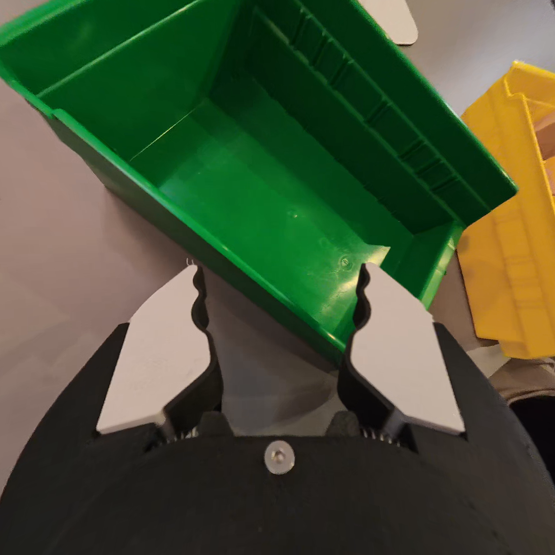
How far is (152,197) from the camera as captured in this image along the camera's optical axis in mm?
118

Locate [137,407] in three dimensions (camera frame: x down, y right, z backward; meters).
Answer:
(0.032, -0.034, -0.061)

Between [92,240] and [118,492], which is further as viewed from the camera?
[92,240]

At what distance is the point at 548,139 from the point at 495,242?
0.509ft

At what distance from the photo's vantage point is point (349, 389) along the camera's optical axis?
0.070 m

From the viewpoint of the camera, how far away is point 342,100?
0.226 metres

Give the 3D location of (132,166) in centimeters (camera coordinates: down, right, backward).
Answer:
(-9.0, -11.7, -20.9)

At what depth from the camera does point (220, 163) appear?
0.771 ft

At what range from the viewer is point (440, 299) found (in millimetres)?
300

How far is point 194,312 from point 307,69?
24.0 cm

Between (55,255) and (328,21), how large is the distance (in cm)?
26.5

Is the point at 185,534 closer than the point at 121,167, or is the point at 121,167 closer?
the point at 185,534

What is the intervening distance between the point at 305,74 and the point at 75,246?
0.784 ft

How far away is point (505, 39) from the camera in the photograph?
47.0cm

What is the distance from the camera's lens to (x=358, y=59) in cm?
19.8

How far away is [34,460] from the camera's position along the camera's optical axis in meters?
0.052

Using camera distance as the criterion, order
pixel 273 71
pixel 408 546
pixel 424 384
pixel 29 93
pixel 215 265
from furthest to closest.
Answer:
pixel 273 71 → pixel 215 265 → pixel 29 93 → pixel 424 384 → pixel 408 546

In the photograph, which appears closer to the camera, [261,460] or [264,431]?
[261,460]

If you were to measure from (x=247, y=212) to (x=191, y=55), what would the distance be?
119 mm

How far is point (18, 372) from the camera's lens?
0.166 meters

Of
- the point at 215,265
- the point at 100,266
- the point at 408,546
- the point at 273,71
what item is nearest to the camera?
the point at 408,546

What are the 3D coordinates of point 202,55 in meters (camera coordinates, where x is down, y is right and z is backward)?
(-0.170, -0.058, -0.199)

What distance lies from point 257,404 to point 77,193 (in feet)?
0.722
